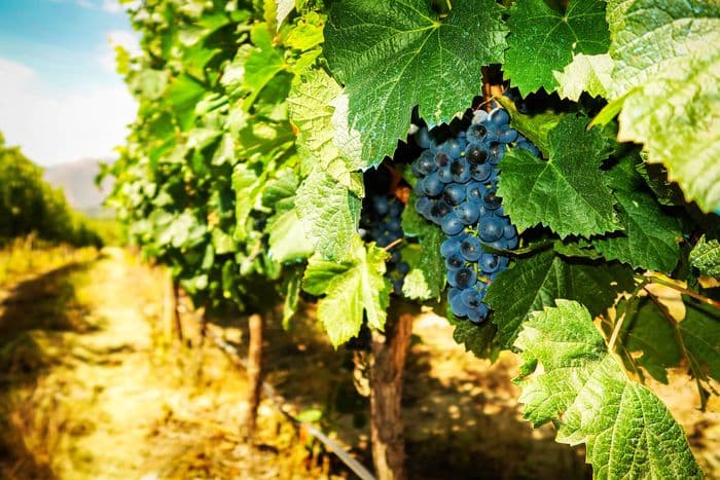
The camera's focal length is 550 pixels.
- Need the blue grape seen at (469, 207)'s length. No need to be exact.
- I'd guess 18 cm.
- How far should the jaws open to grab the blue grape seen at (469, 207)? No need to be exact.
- Looks like 10 cm.
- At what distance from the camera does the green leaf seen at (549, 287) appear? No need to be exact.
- About 46 cm.
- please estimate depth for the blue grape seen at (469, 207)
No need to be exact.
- Estimated at 47 cm.
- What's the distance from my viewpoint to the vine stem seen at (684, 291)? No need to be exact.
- Close to 38 cm.
